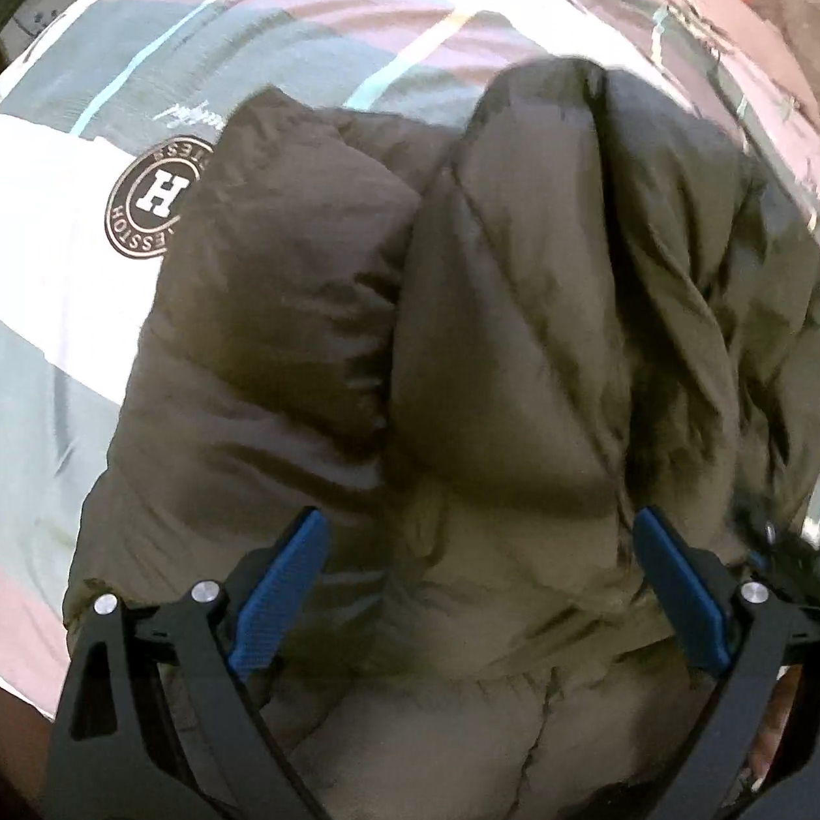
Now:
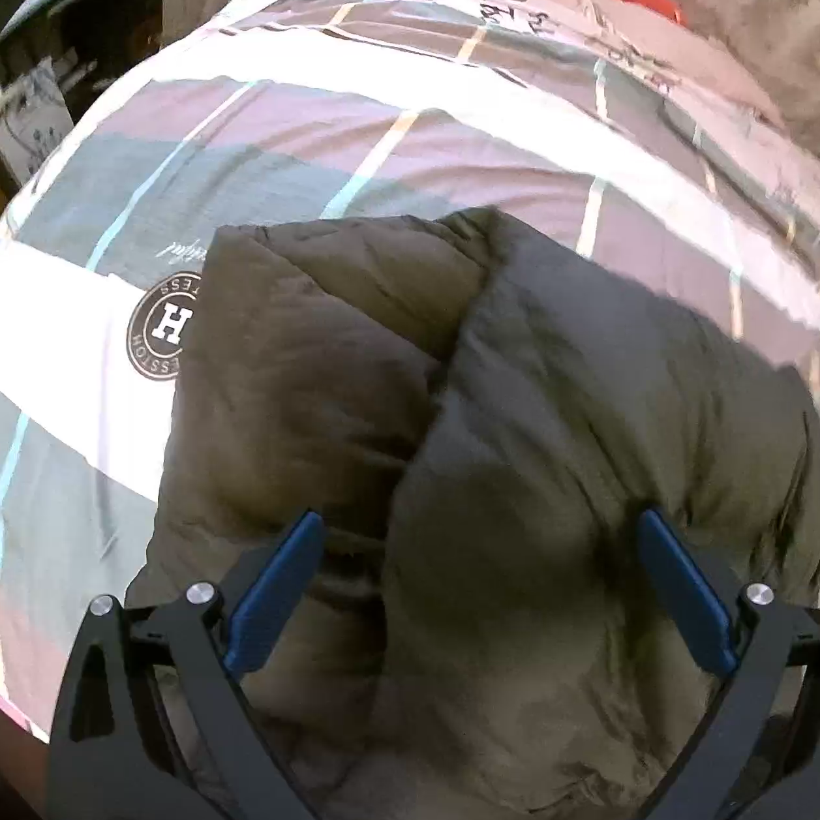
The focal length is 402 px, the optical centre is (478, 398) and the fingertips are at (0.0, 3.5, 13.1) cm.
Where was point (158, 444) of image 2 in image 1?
[131, 334]
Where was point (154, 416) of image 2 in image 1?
[128, 301]
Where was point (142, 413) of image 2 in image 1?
[114, 297]
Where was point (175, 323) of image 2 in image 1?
[165, 193]
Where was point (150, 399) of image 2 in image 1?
[125, 280]
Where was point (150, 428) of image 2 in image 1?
[122, 314]
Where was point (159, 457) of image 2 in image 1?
[131, 350]
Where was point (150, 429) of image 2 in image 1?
[121, 316]
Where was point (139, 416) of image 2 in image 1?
[110, 300]
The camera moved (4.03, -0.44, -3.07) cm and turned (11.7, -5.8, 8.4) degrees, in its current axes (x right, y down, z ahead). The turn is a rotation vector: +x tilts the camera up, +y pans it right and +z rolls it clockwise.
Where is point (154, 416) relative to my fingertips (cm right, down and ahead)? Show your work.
Match in image 1: (128, 301)
Lens distortion: too large to triangulate
Estimated depth ≈ 21.7 cm
Right of the camera ≈ -23.2 cm
Down from the camera ≈ 1.3 cm
From the fingertips = (right, down, depth) - fingertips = (-23.2, 1.3, 21.7) - (0.0, 3.5, 13.1) = (-23.2, -2.2, 8.6) cm
Between the fingers? no
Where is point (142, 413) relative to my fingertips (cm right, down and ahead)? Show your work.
Match in image 1: (114, 297)
Lens distortion: too large to triangulate
Estimated depth ≈ 21.4 cm
Right of the camera ≈ -24.3 cm
Down from the camera ≈ 1.1 cm
From the fingertips = (right, down, depth) - fingertips = (-24.3, 1.1, 21.4) - (0.0, 3.5, 13.1) = (-24.3, -2.4, 8.3) cm
Between the fingers? no
